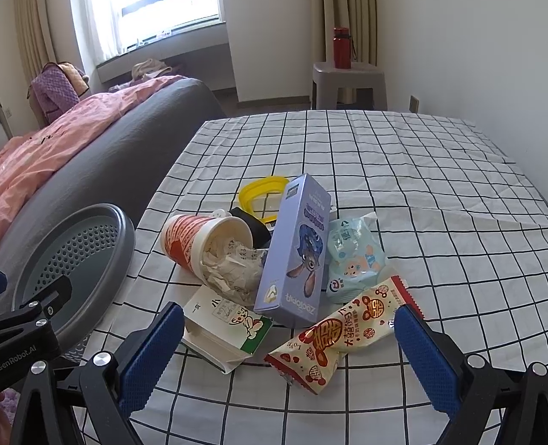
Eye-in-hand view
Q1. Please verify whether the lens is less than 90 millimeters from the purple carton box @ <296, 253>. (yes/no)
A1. no

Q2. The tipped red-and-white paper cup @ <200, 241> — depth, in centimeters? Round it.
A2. 22

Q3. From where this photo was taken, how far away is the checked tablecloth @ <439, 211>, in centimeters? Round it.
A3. 29

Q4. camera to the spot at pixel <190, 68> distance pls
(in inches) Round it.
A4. 83

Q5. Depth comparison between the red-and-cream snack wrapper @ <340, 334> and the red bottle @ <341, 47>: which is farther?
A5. red bottle

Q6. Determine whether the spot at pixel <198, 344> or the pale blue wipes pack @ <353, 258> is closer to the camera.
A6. spot at pixel <198, 344>

